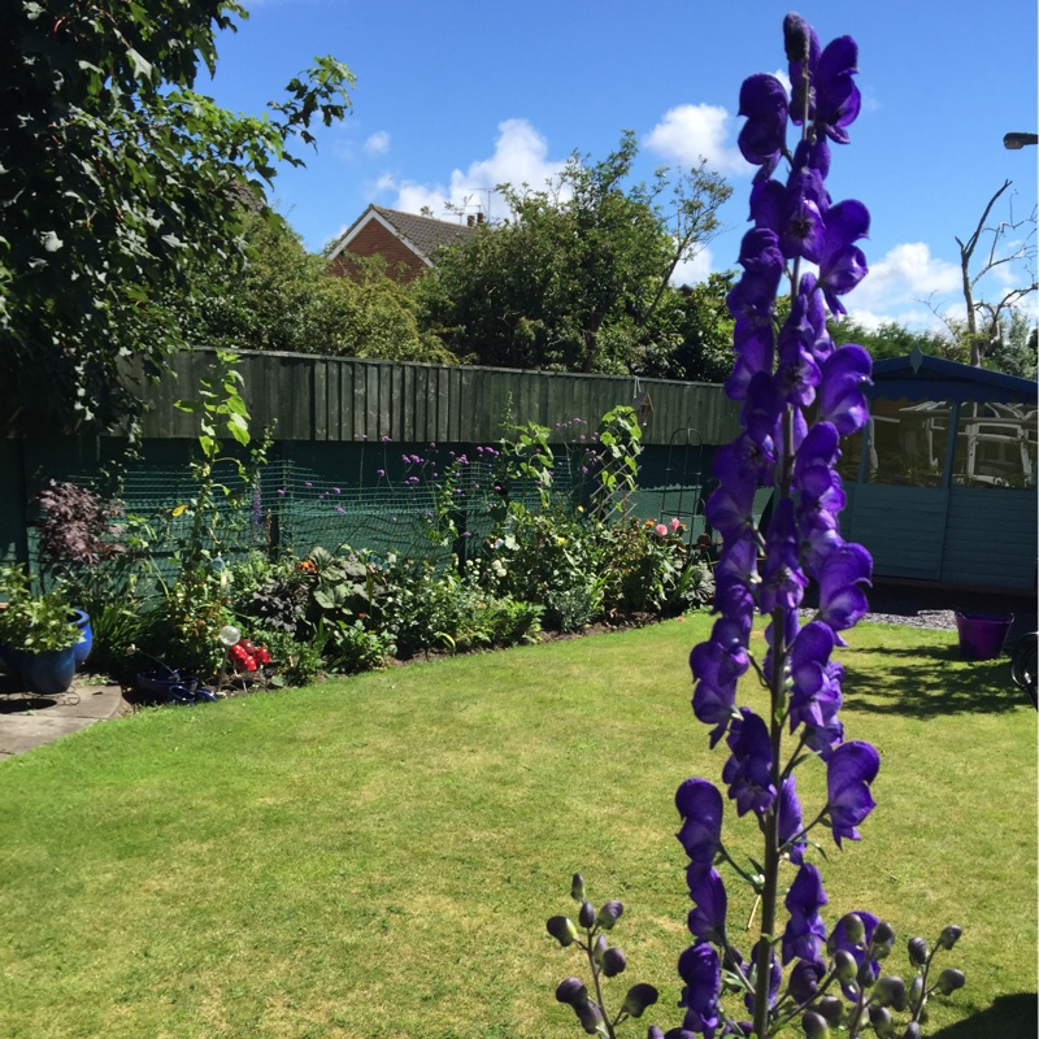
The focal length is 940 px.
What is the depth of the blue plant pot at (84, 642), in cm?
613.7
